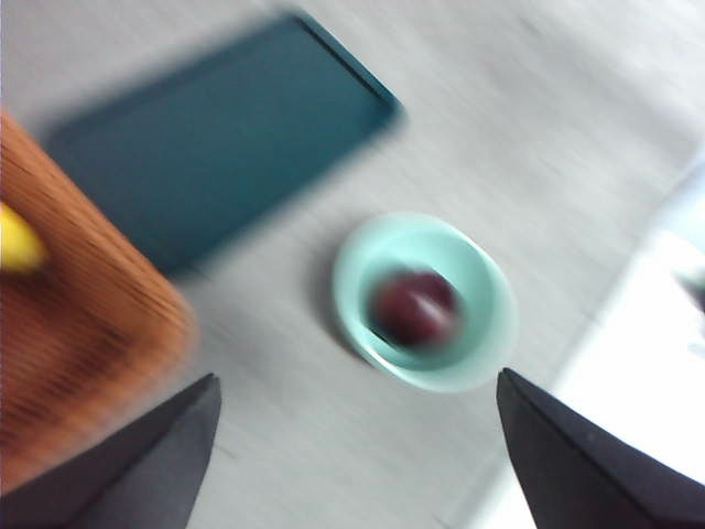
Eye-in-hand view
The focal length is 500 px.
Measured left/right from the fingertips, the plum seen at (x=414, y=303) sits 3.5 cm to the right.
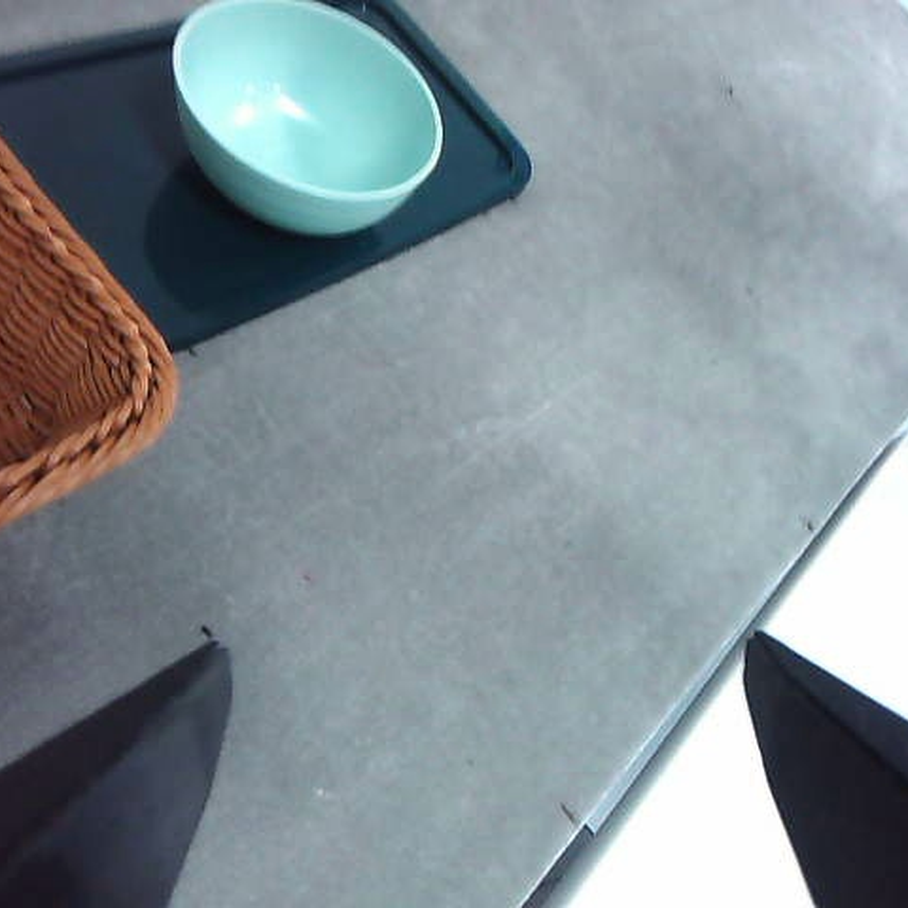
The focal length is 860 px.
Measured left/right from the fingertips, the basket seen at (x=19, y=373) sits 17.5 cm to the left.
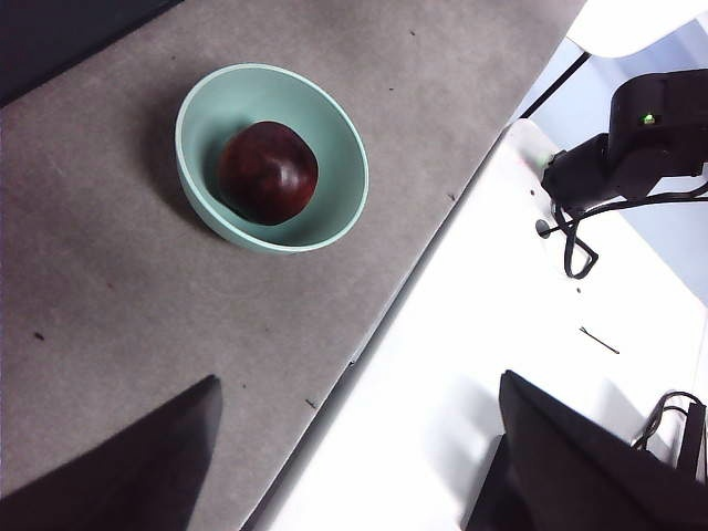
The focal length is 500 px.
Measured left/right from the fingertips, the teal bowl seen at (x=237, y=96) sits 8.1 cm to the left.
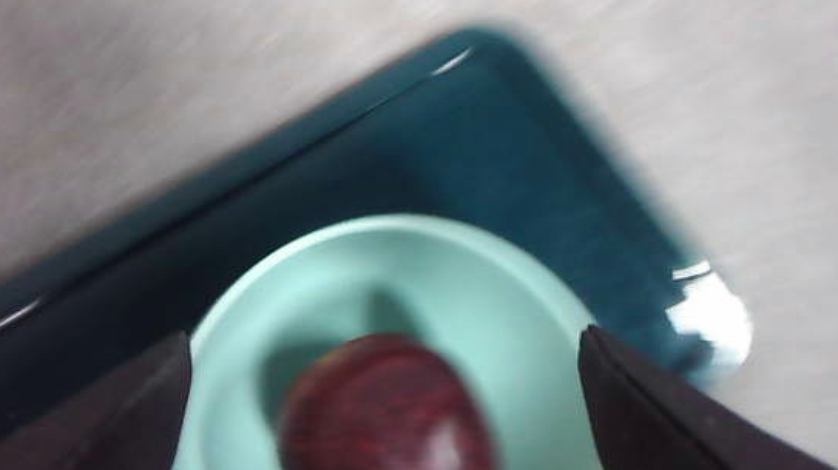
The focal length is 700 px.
Measured left/right from the fingertips, the teal bowl seen at (x=440, y=281) sits 1.5 cm to the right.
